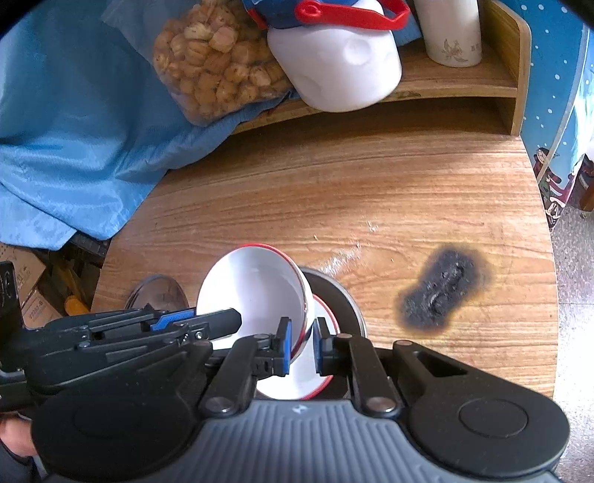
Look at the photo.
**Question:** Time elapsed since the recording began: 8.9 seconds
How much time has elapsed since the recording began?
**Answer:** 8.9 seconds

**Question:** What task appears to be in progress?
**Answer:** Handling or stacking red-rimmed white dishes.

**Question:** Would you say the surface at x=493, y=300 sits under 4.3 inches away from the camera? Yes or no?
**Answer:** no

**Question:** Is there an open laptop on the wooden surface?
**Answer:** No, there is not.

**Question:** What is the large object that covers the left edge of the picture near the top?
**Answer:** It is a piece of shiny blue fabric.

